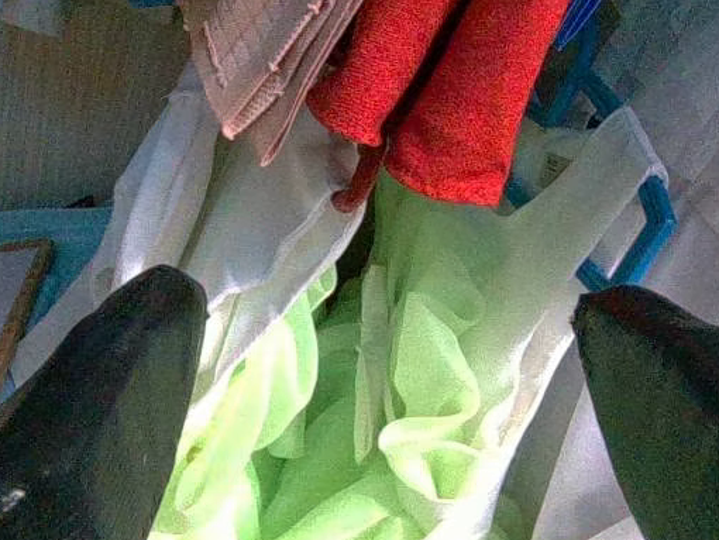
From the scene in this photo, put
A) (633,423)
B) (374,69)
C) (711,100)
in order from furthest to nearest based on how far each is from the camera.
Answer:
(711,100), (374,69), (633,423)

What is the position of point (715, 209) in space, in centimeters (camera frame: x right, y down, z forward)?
(15.9, -2.7, 26.1)

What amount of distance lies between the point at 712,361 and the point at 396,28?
0.117 m

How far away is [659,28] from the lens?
0.272m

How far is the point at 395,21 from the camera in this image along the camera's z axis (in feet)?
0.505

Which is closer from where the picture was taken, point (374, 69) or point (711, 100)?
point (374, 69)

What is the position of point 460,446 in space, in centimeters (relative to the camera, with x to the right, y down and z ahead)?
(4.1, 7.2, 23.3)

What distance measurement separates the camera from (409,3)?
0.499ft

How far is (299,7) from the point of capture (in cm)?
15.3

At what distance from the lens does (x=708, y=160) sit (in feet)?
0.843

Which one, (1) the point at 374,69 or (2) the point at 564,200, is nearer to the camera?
(1) the point at 374,69

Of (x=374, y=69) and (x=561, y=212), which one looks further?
(x=561, y=212)

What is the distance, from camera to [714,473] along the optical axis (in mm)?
67

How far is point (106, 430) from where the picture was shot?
6.2 centimetres

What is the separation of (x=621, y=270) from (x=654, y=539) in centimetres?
19.5

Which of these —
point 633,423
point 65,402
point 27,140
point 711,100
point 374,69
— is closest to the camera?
point 65,402

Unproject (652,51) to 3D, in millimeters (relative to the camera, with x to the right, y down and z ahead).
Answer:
(137, -102, 272)

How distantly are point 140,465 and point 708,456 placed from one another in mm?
69

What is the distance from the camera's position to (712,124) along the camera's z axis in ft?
0.830

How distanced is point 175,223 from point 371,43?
12.0cm

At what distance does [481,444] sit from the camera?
0.238 meters

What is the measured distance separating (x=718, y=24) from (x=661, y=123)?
44 millimetres
